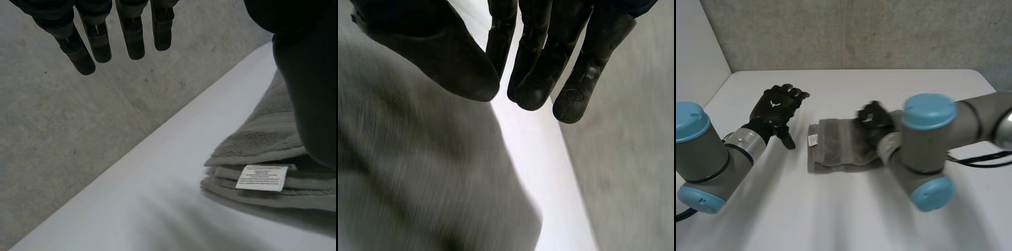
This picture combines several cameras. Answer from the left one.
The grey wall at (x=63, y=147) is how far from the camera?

About 0.565 m.

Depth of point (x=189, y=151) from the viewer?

About 0.433 m.

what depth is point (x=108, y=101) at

About 0.619 m.

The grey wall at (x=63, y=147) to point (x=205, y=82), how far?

About 0.530 m.

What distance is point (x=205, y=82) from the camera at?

About 0.784 m.

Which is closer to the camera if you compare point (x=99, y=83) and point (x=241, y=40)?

Point (x=99, y=83).

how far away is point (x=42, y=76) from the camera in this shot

About 0.540 m.

